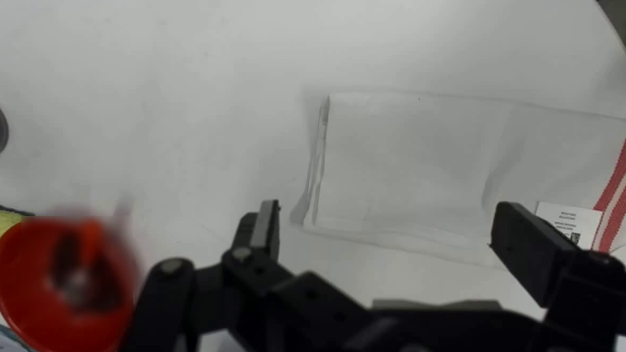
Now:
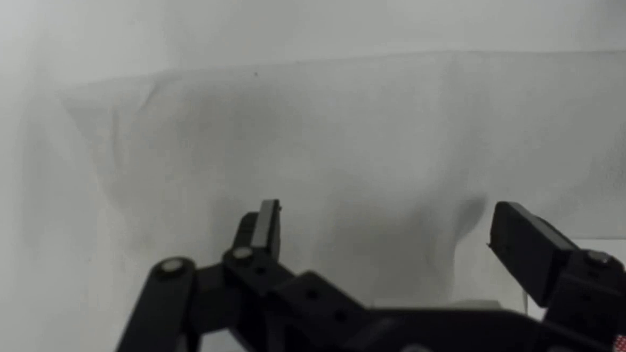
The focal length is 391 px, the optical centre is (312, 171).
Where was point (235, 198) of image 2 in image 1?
[392, 163]
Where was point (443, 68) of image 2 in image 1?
[516, 113]
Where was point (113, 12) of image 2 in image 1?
[347, 57]
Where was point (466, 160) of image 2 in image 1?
[519, 161]
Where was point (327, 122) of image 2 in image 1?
[450, 131]
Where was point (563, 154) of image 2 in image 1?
[569, 166]
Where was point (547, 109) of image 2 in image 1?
[565, 142]
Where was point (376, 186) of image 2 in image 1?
[469, 168]
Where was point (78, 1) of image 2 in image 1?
[329, 49]
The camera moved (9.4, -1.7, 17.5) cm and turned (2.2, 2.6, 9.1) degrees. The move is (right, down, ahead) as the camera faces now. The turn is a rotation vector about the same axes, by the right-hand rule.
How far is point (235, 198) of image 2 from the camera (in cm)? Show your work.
Match in image 1: (392, 163)
Lens distortion: small
Without the rotation = (392, 163) rotated by (-2.2, -2.6, -9.1) degrees = (373, 167)
Disparity in x = 373 - 235 = 138 px
Pixels from centre = 373 - 312 = 61 px
Depth = (focal length × move right - pixels from centre × move ahead) / disparity = (391 × 9.4 - 61 × 17.5) / 138 = (3675.4 - 1067.5) / 138 = 2607.9 / 138 = 18.9 cm
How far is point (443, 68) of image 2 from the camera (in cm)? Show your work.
Match in image 1: (516, 113)
Lens distortion: small
Without the rotation = (516, 113) rotated by (-2.2, -2.6, -9.1) degrees = (483, 100)
Disparity in x = 483 - 443 = 40 px
Pixels from centre = 483 - 312 = 171 px
Depth = (focal length × move right - pixels from centre × move ahead) / disparity = (391 × 9.4 - 171 × 17.5) / 40 = (3675.4 - 2992.5) / 40 = 682.9 / 40 = 17.1 cm
